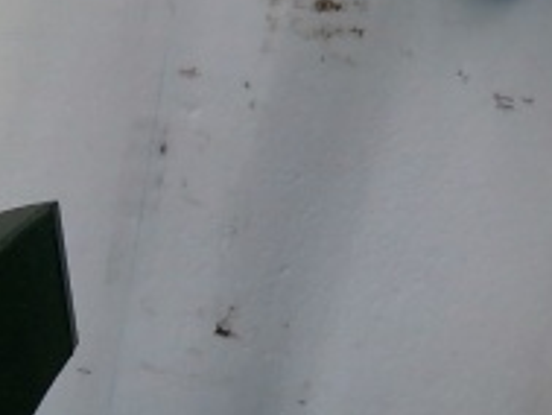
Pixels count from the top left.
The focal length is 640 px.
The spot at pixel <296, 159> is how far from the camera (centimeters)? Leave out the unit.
25.3
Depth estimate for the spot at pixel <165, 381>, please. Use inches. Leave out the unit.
10.1
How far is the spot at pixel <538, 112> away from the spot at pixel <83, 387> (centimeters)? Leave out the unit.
21.3
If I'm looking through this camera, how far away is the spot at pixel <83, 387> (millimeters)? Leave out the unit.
257
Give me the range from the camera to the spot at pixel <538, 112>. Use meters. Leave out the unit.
0.249
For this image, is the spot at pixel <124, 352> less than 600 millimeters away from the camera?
Yes
